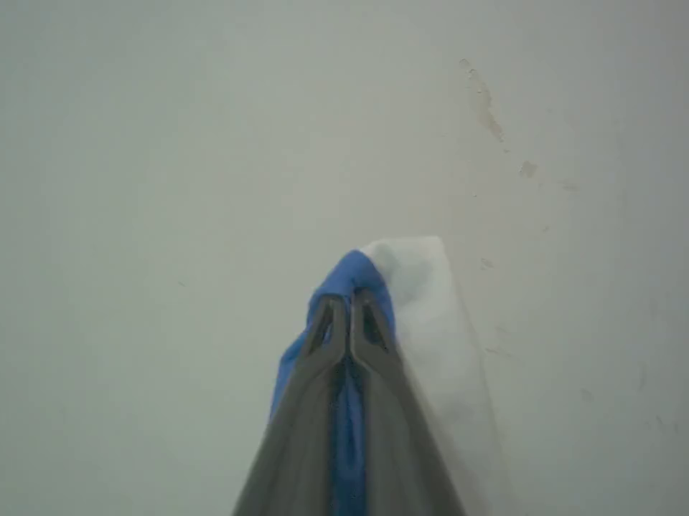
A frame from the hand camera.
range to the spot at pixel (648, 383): 33.5 cm
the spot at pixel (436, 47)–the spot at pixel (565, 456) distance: 41.5 cm
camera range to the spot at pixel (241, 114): 24.1 cm
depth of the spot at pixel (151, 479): 40.1 cm
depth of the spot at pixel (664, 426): 33.4 cm
